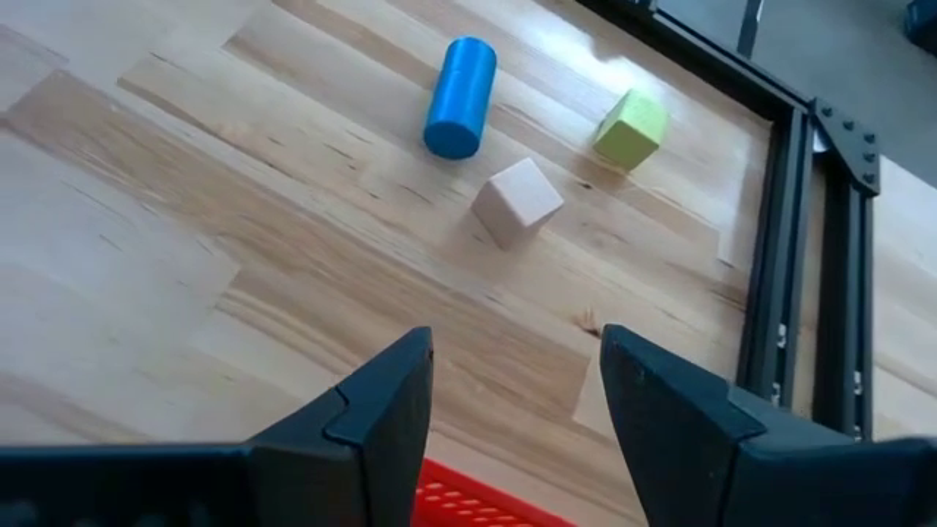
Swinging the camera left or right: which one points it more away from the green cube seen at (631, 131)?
left
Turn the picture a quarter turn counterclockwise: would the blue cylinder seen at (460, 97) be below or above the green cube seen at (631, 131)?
below
